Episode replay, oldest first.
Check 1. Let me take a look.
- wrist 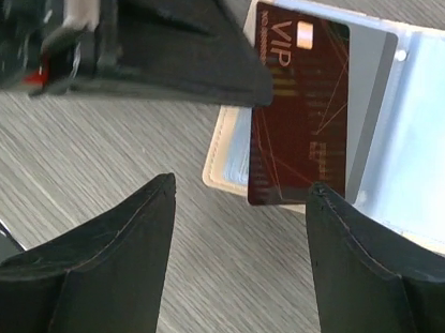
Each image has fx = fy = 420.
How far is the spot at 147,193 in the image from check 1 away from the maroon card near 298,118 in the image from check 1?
Around 85 mm
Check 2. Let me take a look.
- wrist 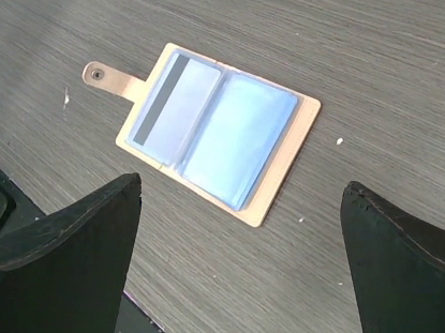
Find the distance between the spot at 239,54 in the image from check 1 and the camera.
Around 154 mm
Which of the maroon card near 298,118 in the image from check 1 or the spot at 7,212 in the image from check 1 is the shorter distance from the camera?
The maroon card near 298,118 in the image from check 1
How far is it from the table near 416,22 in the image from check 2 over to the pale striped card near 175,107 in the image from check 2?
Around 197 mm
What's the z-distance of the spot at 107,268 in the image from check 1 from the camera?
Around 81 mm
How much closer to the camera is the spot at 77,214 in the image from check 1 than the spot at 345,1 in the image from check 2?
86 mm
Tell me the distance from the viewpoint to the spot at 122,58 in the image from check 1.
Around 121 mm
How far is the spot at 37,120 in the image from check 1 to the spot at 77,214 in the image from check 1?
Around 55 mm
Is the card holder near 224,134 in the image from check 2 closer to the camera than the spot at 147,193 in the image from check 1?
Nope
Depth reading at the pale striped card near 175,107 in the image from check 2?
Around 352 mm
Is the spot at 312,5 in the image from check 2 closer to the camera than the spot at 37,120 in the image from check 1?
Nope
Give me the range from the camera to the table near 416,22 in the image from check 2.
Around 285 mm
